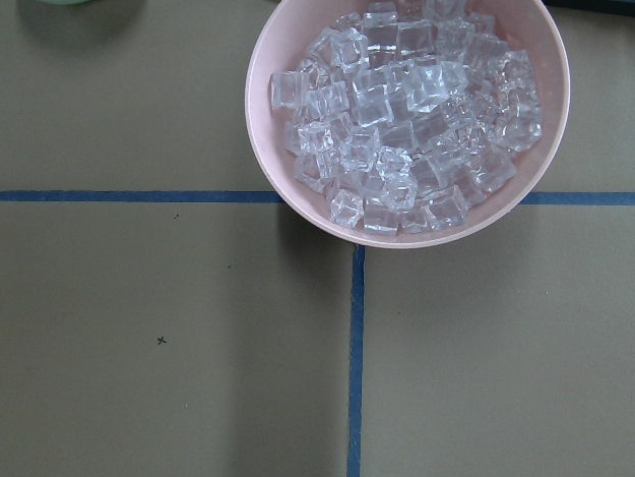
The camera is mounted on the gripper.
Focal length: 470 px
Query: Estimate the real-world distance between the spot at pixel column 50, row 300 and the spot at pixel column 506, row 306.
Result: ~39.2 cm
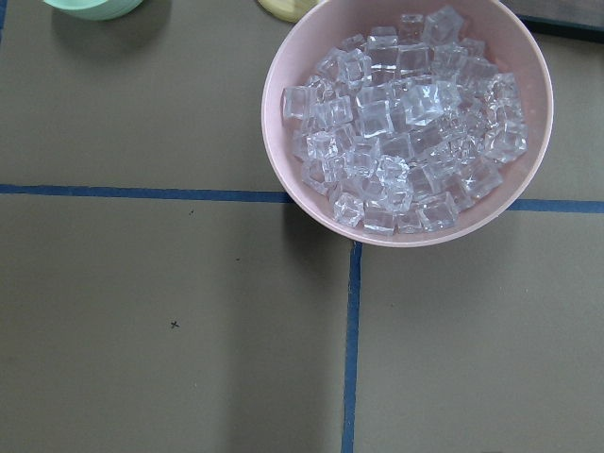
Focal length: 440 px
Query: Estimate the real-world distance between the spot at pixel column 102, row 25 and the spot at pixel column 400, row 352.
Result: ~44.8 cm
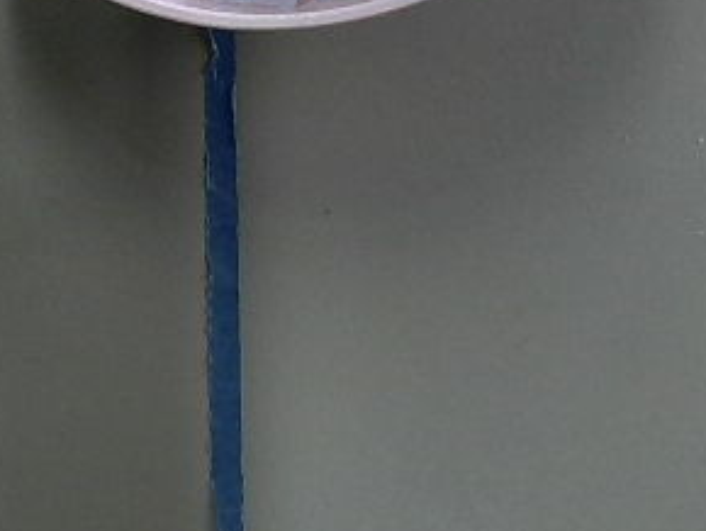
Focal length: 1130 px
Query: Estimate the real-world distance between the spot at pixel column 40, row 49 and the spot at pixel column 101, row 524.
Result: ~15.5 cm
